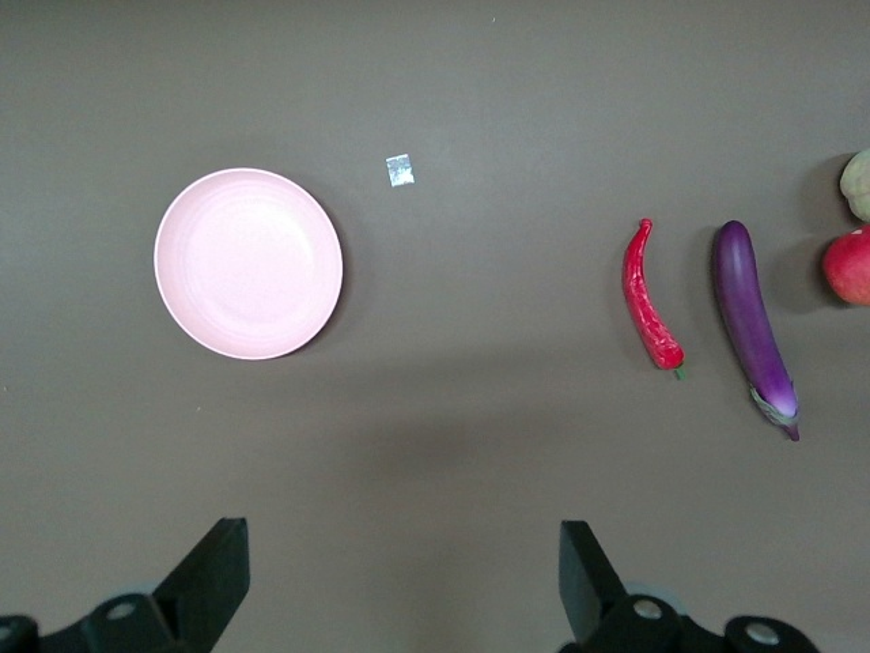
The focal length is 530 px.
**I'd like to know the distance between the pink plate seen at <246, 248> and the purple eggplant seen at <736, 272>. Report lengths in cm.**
50.7 cm

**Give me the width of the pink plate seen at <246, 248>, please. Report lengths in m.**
0.194 m

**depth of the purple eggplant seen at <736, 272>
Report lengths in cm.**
52.9 cm

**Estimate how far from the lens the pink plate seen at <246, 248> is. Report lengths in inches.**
22.0 in

